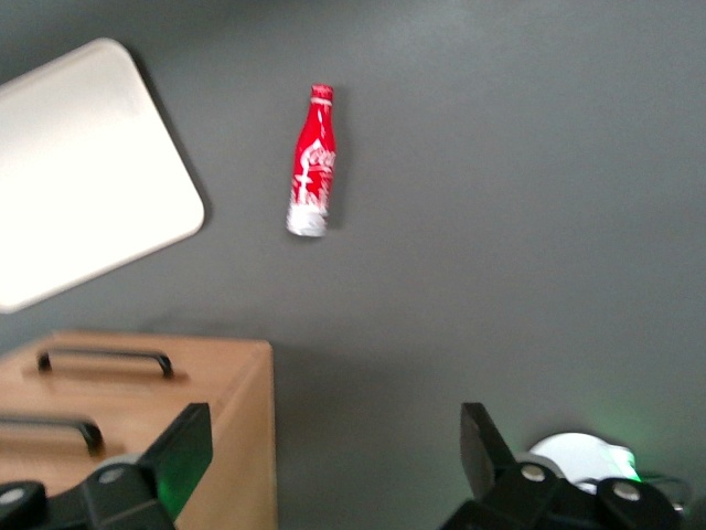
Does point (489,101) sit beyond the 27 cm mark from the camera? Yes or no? yes
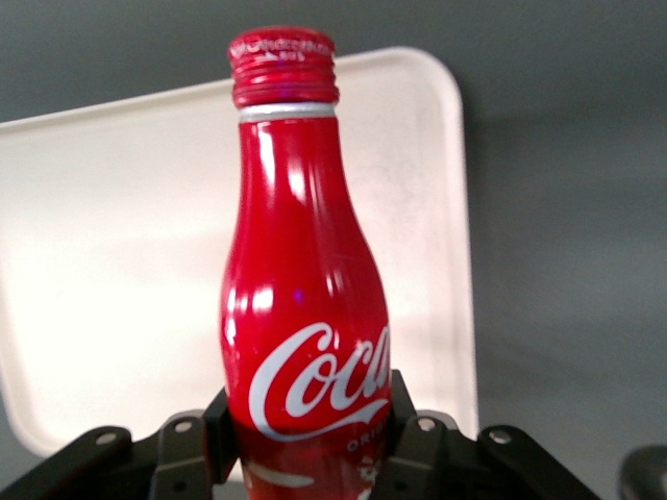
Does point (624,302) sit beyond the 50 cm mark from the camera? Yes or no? no
